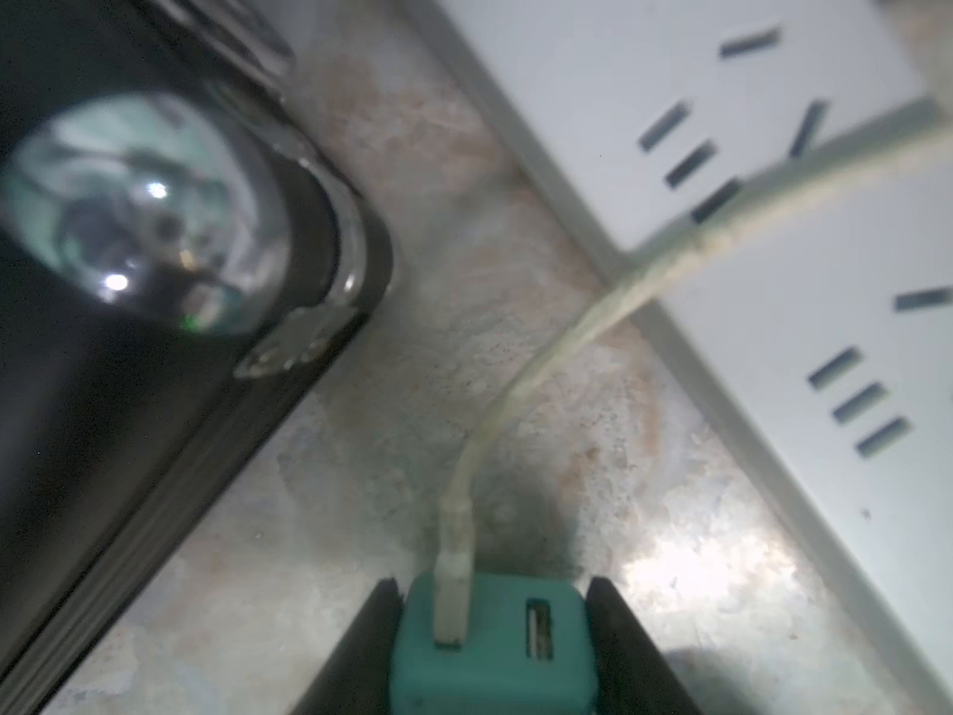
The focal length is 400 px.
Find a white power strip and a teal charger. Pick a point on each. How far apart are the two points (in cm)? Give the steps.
White power strip: pixel (865, 348), depth ≈ 6.4 cm
Teal charger: pixel (523, 668), depth ≈ 7.2 cm
Offset across the image ≈ 7.6 cm
Depth offset = 7.2 − 6.4 = 0.8 cm
Straight-line distance = √(offset across the image² + depth offset²) = √(7.6² + 0.8²) = 7.6 cm
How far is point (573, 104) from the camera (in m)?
0.065
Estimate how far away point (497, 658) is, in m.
0.074
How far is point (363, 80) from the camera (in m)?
0.089
